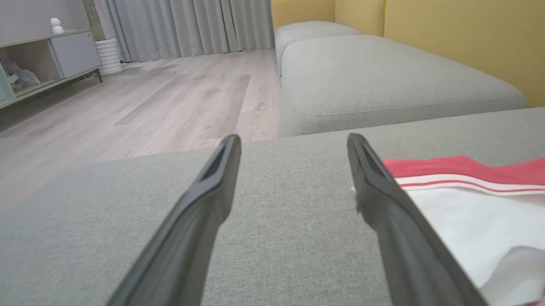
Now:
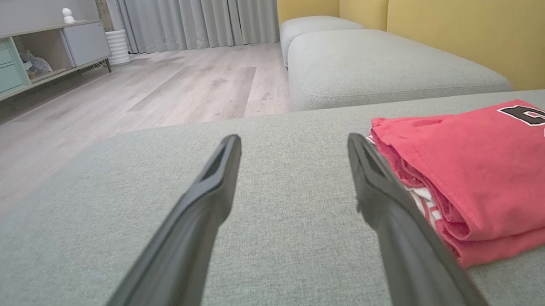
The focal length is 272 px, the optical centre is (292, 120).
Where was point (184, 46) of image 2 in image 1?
[178, 54]
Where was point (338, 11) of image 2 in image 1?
[334, 16]
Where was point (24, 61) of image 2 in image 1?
[10, 74]
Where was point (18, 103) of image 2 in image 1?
[3, 117]
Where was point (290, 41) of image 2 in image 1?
[284, 48]
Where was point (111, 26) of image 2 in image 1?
[102, 36]
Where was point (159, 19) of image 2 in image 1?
[152, 26]
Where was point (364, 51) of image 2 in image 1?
[361, 60]
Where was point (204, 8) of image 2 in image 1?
[198, 14]
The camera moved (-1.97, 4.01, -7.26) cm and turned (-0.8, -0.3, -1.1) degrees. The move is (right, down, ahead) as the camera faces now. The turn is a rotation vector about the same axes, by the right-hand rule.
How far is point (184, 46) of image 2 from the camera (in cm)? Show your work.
Same point in image 1: (178, 54)
Lens distortion: small
Without the rotation = (178, 54) rotated by (0.8, 0.3, 1.1) degrees = (181, 48)
Parallax in x = 181 - 184 = -3 px, too small to triangulate
Estimated depth ≈ 361.9 cm
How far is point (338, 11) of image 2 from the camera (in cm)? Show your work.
Same point in image 1: (334, 16)
Lens distortion: small
Without the rotation = (334, 16) rotated by (0.8, 0.3, 1.1) degrees = (338, 12)
Parallax in y = 12 - 11 = 1 px, too small to triangulate
Estimated depth ≈ 268.8 cm
